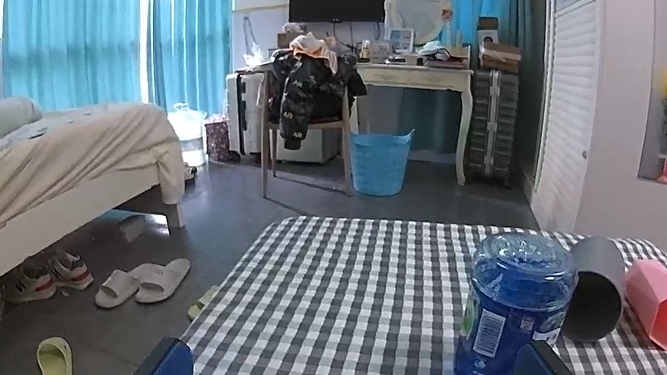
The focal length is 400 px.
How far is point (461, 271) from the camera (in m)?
0.428
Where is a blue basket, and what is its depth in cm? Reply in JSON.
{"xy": [379, 162], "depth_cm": 212.4}
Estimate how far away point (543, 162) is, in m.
1.898
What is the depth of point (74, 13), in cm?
225.2
